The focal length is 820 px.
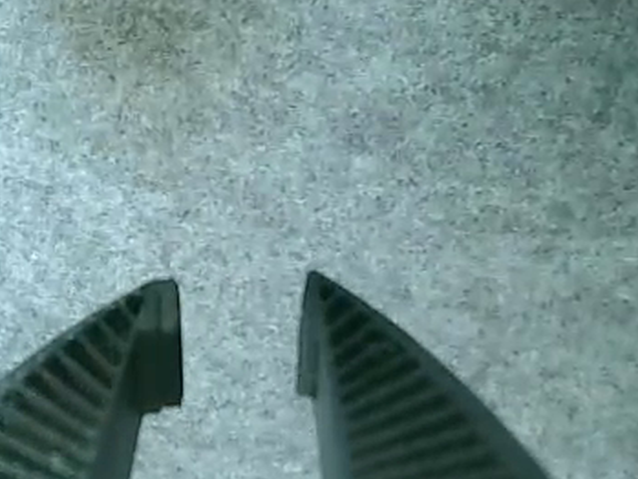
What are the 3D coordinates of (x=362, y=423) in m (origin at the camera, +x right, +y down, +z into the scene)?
(0.005, 0.022, 0.102)

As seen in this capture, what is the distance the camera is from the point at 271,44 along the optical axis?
25.4 centimetres

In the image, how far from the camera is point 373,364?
0.114 metres

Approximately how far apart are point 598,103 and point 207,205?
122 millimetres

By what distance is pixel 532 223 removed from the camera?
257 mm

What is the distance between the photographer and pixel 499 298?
26.2cm

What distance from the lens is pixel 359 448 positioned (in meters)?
0.098

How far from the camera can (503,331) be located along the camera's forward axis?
0.865ft

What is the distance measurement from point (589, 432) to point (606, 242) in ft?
0.189

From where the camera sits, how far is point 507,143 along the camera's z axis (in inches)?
9.98

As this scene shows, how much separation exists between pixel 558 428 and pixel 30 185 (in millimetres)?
184

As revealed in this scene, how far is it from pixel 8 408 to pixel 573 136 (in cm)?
19.6

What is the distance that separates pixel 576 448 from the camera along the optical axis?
0.267 metres

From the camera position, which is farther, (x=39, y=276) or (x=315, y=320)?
(x=39, y=276)

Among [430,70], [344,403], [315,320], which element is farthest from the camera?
[430,70]

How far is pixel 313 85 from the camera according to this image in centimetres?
25.5

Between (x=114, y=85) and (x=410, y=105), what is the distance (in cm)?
9.5

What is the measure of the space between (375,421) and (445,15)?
17.4cm

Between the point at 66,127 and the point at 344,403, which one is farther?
the point at 66,127

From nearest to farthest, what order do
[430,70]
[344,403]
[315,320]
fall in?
[344,403] < [315,320] < [430,70]

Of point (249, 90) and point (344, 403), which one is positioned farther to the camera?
point (249, 90)

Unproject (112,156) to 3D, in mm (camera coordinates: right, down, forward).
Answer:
(-68, -27, 265)

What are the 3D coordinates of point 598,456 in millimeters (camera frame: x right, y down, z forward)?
(83, 64, 266)
